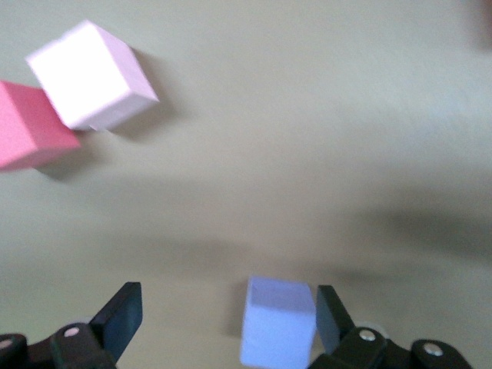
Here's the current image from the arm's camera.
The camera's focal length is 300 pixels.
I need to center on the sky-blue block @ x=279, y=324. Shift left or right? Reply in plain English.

Right.

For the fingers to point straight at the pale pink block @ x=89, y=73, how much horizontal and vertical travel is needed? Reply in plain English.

Shift 11.2 cm left and 14.4 cm up.

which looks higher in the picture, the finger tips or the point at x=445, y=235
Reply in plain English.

In the picture, the point at x=445, y=235 appears higher than the finger tips.

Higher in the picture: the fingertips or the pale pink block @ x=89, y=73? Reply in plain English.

The pale pink block @ x=89, y=73 is higher in the picture.

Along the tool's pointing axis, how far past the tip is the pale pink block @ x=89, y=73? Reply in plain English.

Approximately 7.6 cm.

